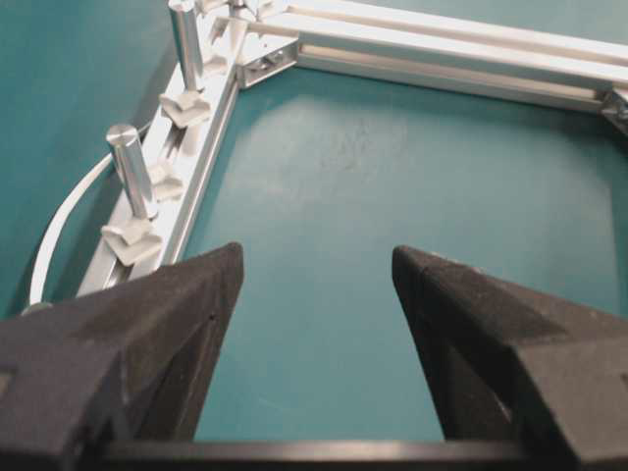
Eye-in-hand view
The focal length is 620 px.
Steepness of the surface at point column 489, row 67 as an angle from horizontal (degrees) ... 77°
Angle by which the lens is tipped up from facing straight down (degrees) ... 32°
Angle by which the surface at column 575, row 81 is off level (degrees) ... 82°
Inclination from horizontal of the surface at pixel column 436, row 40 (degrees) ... 9°
